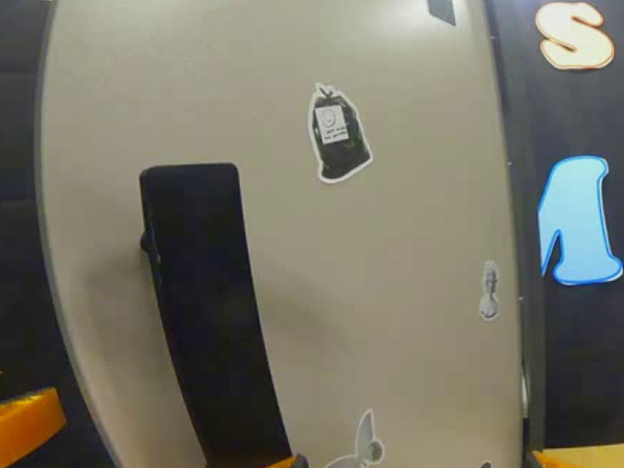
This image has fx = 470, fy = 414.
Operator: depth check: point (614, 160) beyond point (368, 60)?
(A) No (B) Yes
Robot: (B)
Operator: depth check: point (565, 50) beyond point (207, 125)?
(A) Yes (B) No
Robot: (A)
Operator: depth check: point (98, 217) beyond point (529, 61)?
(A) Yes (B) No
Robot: (B)
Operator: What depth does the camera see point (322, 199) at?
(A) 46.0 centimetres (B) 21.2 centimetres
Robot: (B)
